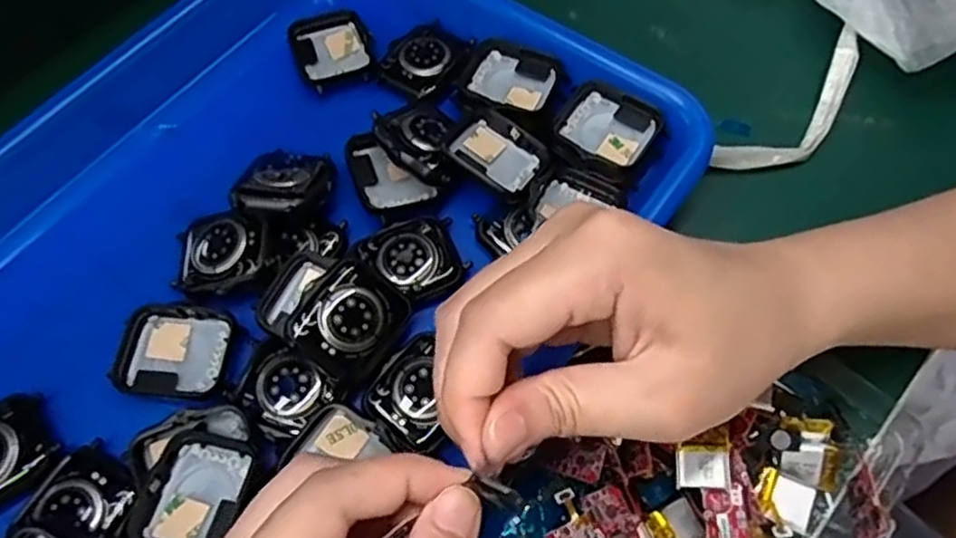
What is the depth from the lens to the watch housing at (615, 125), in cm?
30.8
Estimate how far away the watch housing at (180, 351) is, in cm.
27.1
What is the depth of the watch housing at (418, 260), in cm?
28.5
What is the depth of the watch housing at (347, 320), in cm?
26.4
